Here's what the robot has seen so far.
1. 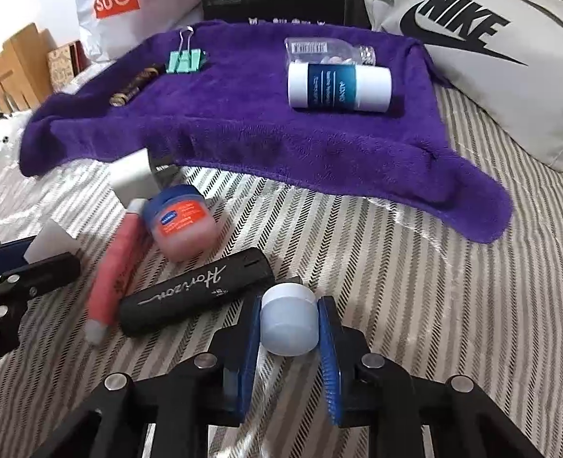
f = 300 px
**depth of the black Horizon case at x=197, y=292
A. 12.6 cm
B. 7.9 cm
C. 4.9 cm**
A.

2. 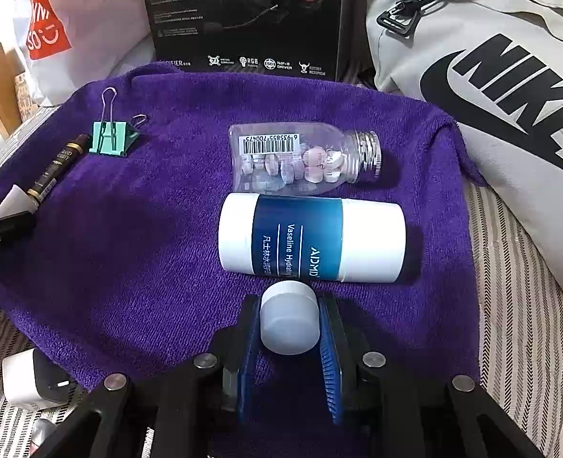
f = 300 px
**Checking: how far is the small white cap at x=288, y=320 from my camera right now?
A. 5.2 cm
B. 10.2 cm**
B.

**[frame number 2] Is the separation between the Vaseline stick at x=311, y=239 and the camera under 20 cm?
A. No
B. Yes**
B.

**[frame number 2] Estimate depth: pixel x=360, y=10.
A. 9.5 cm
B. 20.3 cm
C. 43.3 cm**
B.

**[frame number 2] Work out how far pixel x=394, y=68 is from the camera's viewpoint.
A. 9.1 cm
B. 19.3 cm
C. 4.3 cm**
B.

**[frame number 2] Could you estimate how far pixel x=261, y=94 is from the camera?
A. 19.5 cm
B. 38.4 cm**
A.

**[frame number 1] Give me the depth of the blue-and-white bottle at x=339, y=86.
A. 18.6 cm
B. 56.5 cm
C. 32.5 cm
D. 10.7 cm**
A.

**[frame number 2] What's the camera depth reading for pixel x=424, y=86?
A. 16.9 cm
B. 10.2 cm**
A.

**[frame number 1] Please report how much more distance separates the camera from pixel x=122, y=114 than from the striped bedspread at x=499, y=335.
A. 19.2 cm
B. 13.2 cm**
B.

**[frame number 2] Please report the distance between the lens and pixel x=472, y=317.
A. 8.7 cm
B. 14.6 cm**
A.

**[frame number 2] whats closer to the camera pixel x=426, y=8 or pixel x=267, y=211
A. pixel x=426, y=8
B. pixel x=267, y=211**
B.

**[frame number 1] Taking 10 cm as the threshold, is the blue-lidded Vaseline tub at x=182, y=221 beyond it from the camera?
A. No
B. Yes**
B.

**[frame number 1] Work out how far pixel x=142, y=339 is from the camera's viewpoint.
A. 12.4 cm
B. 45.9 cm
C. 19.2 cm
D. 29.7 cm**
A.

